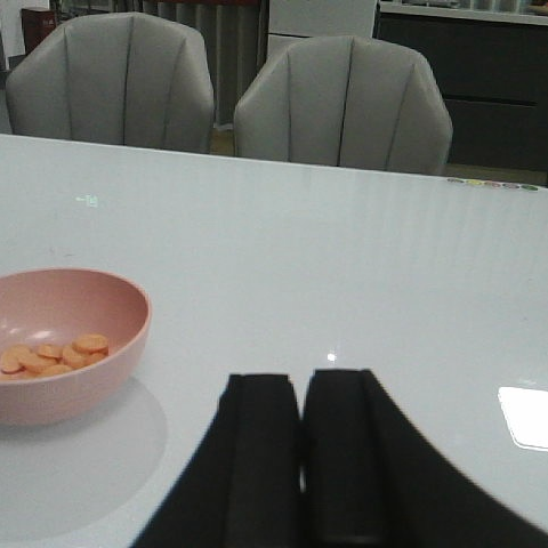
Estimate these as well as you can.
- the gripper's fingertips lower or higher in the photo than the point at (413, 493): higher
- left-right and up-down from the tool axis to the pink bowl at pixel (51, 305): left by 7.0 inches, down by 4.1 inches
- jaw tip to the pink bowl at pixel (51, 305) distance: 13.5 inches
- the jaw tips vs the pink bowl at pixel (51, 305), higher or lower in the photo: lower
